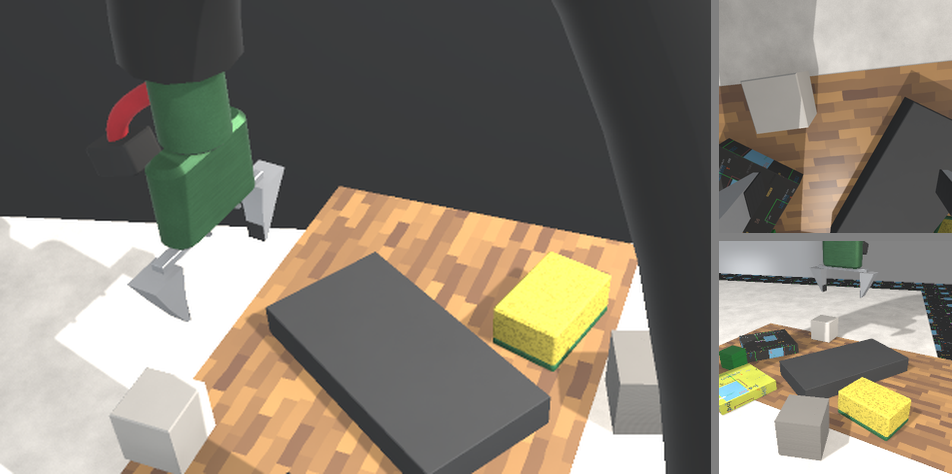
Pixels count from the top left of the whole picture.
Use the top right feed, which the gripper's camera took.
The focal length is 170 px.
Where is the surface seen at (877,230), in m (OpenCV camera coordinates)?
(0.055, 0.149, 0.221)

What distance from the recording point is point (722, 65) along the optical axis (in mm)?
203

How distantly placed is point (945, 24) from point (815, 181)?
24.6 cm

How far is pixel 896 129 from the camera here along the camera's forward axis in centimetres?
18.2

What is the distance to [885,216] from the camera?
0.213 metres

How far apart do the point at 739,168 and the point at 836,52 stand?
0.590 feet

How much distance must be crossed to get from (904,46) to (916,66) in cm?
2.6

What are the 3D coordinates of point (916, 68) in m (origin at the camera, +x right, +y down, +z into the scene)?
(0.092, -0.054, 0.188)

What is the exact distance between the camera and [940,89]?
0.193 m

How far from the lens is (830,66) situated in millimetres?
195

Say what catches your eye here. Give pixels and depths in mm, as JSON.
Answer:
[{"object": "box", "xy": [912, 173], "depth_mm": 193}, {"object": "block", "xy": [780, 102], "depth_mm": 158}]

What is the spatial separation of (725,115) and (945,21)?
0.274 metres

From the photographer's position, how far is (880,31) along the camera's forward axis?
0.595 feet

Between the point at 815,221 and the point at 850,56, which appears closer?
the point at 850,56

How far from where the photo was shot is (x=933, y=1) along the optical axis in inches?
6.68

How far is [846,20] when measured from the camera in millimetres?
181
